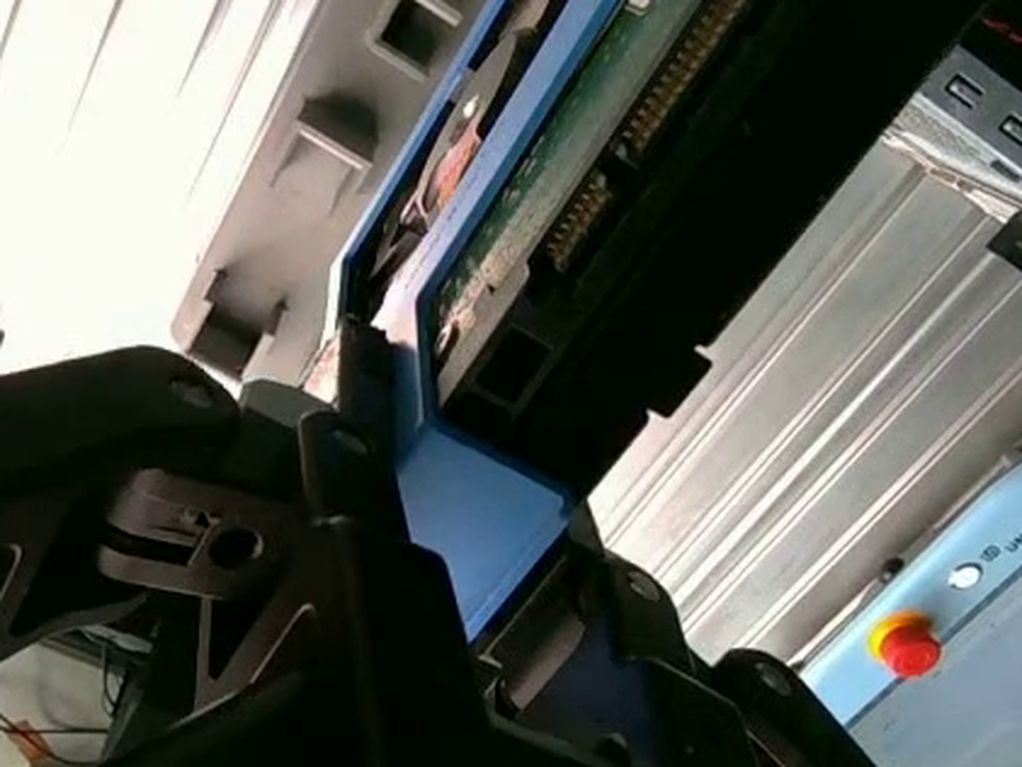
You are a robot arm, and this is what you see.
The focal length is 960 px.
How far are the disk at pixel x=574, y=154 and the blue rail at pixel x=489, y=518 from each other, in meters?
Approx. 0.049 meters

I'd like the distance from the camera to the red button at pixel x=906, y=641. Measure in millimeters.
Approx. 528 millimeters

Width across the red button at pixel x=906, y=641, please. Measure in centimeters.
Approx. 3.4 centimeters

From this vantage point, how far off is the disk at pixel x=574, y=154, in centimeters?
Approx. 12.4 centimeters

